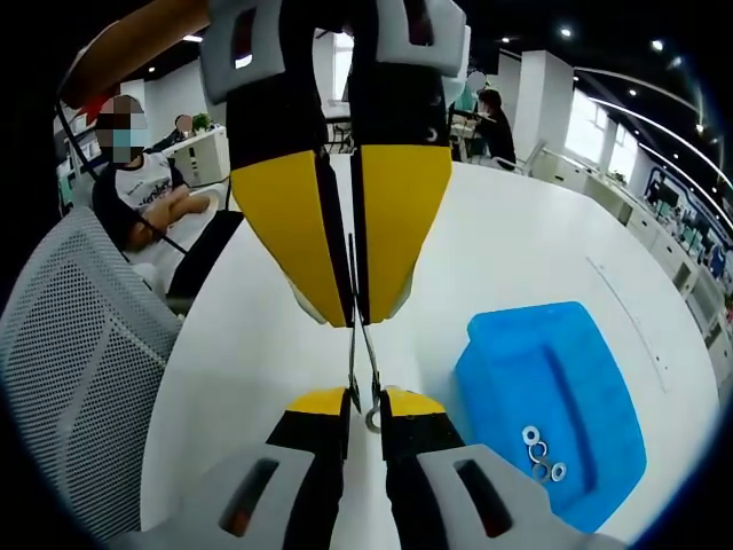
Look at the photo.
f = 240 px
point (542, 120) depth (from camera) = 2478 mm
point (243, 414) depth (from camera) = 131 mm
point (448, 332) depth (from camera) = 192 mm
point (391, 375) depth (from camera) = 163 mm
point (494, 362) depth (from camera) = 115 mm
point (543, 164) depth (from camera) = 2611 mm
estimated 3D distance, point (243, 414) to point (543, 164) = 4071 mm
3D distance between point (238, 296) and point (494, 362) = 220 mm
